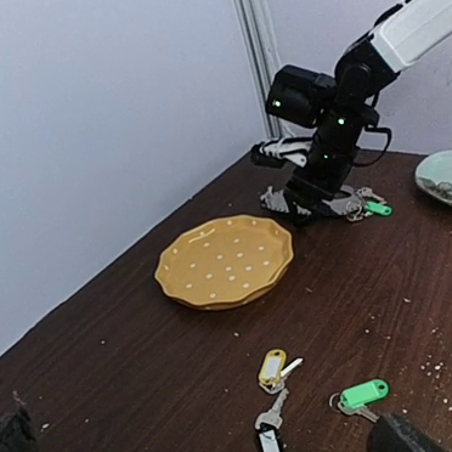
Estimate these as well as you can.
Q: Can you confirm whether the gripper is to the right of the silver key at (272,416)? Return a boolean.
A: False
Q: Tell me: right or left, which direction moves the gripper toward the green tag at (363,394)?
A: Right.
